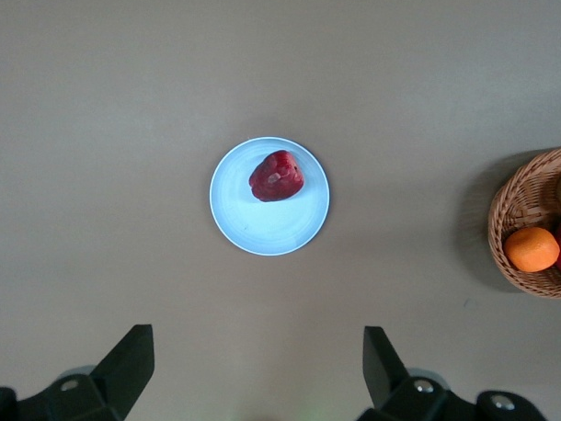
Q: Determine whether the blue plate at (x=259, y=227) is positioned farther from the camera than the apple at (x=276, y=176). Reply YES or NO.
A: YES.
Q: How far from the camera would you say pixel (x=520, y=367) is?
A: The camera is 66.0 centimeters from pixel (x=520, y=367).
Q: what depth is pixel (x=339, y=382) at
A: Pixel (x=339, y=382) sits about 67.3 centimeters away.
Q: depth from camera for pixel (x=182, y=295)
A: Roughly 64.9 centimeters.
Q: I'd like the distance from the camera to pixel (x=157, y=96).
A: Depth: 59.1 centimeters.
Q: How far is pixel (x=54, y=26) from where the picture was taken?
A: Somewhere near 57.5 centimeters.
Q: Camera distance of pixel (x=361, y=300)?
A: Looks like 64.4 centimeters.
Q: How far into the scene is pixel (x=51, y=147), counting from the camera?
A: It's about 60.8 centimeters away.
